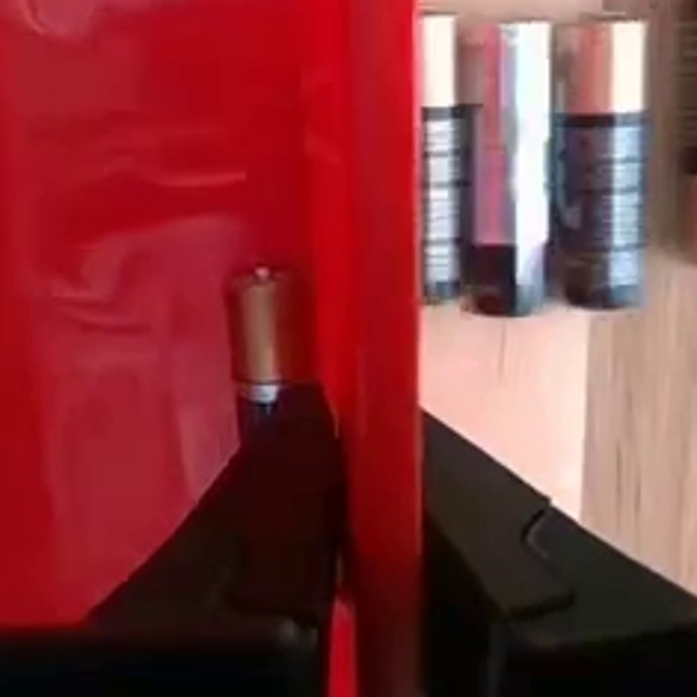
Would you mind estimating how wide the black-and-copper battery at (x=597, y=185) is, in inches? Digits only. 0.6
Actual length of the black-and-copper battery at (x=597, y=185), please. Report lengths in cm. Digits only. 5.0
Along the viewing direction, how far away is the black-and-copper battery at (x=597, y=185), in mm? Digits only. 168
